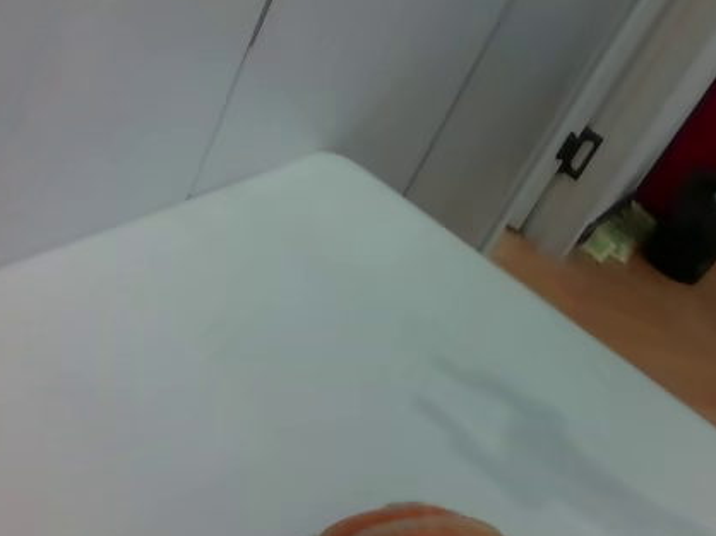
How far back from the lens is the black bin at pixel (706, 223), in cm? Approx. 254 cm.
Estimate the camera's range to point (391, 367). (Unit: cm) Approx. 71 cm.
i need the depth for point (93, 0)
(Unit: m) Approx. 0.52 m.
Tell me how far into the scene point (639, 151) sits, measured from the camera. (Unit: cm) Approx. 224 cm.
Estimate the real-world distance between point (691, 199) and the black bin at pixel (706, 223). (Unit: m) Approx. 0.08 m.
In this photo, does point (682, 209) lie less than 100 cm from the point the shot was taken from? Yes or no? No.
